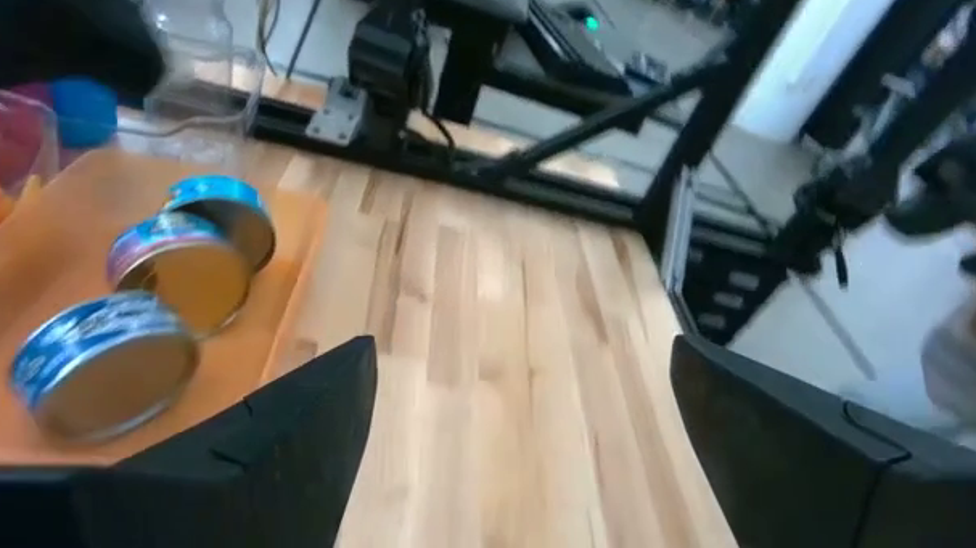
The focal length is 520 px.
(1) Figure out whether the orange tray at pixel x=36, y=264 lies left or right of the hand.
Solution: left
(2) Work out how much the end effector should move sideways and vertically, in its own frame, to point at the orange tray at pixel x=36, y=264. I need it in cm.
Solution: 32.4 to the left / 6.8 down
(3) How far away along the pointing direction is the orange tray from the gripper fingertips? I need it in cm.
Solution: 24.2
